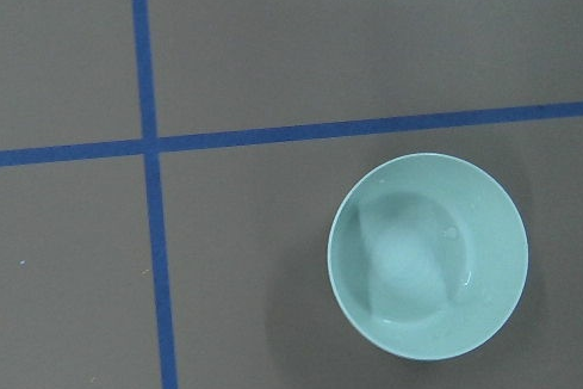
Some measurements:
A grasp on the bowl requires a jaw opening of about 0.117 m.
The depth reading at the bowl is 0.339 m.
